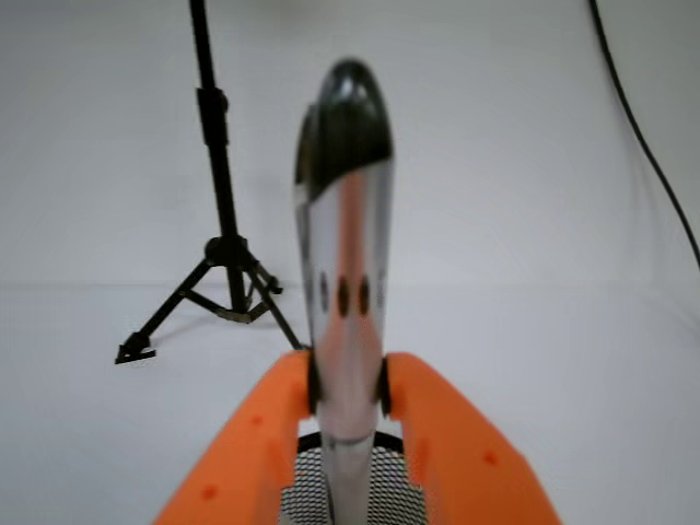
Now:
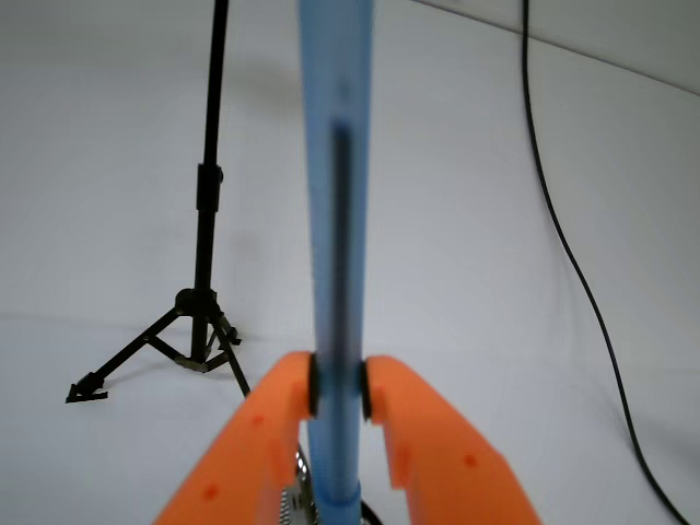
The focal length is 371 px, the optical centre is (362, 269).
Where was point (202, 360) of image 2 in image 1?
[244, 310]
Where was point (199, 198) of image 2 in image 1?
[205, 131]
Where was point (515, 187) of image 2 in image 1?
[579, 76]
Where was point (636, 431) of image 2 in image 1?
out of view
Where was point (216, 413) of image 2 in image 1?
[264, 363]
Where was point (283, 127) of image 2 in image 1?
[293, 39]
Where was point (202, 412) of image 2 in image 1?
[250, 363]
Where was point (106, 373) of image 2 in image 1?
[150, 332]
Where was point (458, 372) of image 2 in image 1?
[519, 302]
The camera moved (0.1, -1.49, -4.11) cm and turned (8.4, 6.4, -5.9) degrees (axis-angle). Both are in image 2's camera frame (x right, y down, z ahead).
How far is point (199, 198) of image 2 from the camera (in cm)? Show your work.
Same point in image 1: (205, 131)
Lens distortion: small
With the camera's turn undone = (205, 131) rotated by (-8.4, -6.4, 5.9) degrees = (175, 167)
Parallax in y = 167 - 198 = -31 px
Pixels from centre = 167 - 269 = -102 px
Depth = (focal length · move down - pixels from centre · move ahead) / parallax = (371 · (-1.49) - (-102) · (-4.11)) / (-31) = (-552.79 - 419.22) / (-31) = -972.01 / (-31) = 31.4 cm
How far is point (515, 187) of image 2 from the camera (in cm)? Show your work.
Same point in image 1: (579, 76)
Lens distortion: small
With the camera's turn undone = (579, 76) rotated by (-8.4, -6.4, 5.9) degrees = (530, 167)
Parallax in y = 167 - 187 = -20 px
Pixels from centre = 167 - 269 = -102 px
Depth = (focal length · move down - pixels from centre · move ahead) / parallax = (371 · (-1.49) - (-102) · (-4.11)) / (-20) = (-552.79 - 419.22) / (-20) = -972.01 / (-20) = 48.6 cm
